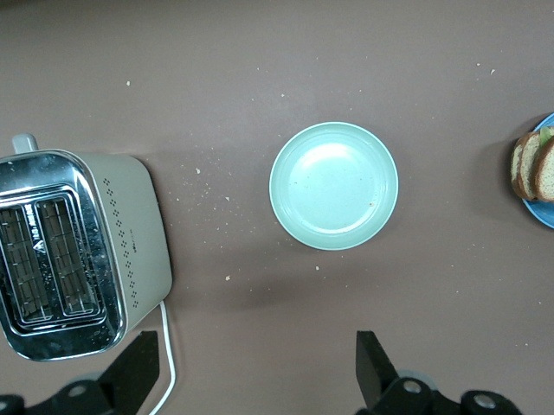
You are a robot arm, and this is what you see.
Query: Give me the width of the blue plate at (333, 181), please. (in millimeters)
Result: Approximately 200 millimetres.
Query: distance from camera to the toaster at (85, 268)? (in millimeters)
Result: Approximately 383 millimetres.
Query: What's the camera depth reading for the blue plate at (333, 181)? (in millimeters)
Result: Approximately 539 millimetres.
